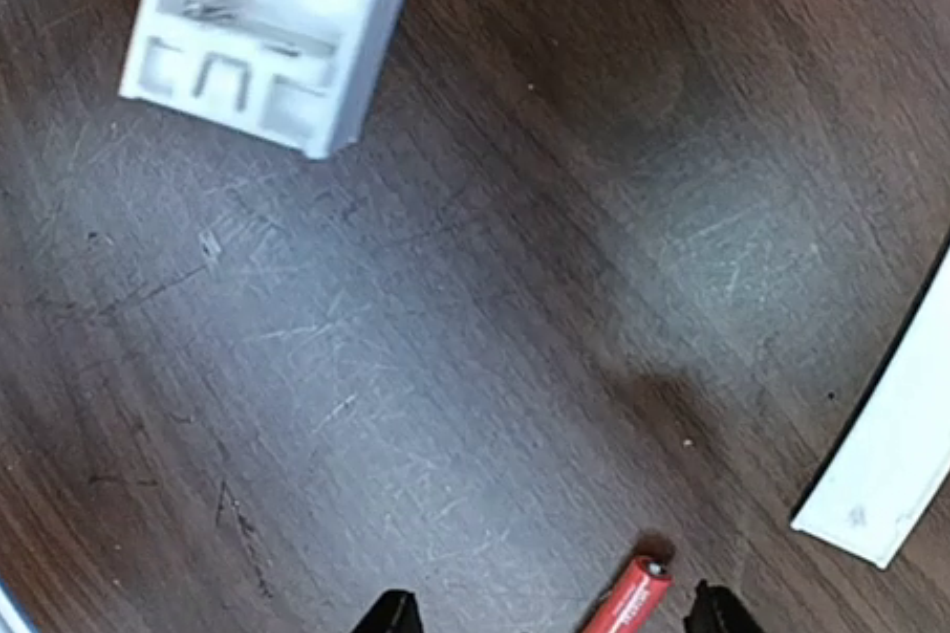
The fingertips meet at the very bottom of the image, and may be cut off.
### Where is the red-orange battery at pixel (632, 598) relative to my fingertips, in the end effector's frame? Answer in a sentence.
You'd move 0.7 inches to the right, 1.8 inches down and 1.7 inches forward.

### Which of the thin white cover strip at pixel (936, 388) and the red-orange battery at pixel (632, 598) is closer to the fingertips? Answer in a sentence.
Between the thin white cover strip at pixel (936, 388) and the red-orange battery at pixel (632, 598), the end-of-arm tool is nearest to the red-orange battery.

